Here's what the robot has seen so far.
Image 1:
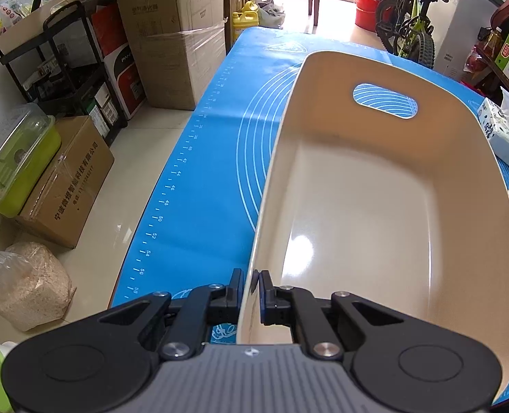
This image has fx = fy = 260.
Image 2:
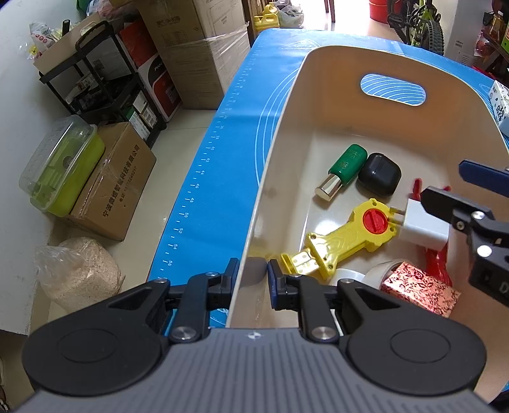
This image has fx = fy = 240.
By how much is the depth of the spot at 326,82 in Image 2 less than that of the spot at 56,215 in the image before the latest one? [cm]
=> 36.9 centimetres
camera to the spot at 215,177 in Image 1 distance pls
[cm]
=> ~28.7 centimetres
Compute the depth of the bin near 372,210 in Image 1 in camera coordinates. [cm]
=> ~26.4 centimetres
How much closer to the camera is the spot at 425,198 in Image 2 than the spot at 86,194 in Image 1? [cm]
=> 60.0 centimetres
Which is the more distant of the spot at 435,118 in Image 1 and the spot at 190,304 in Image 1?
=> the spot at 435,118 in Image 1
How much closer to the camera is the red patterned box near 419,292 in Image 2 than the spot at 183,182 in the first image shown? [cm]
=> 15.0 centimetres
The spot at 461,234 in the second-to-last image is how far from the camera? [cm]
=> ~20.0 centimetres
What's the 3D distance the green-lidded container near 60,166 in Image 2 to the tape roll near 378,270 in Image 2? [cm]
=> ~87.6 centimetres
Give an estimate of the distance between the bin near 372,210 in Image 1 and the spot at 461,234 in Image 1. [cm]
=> ~10.7 centimetres
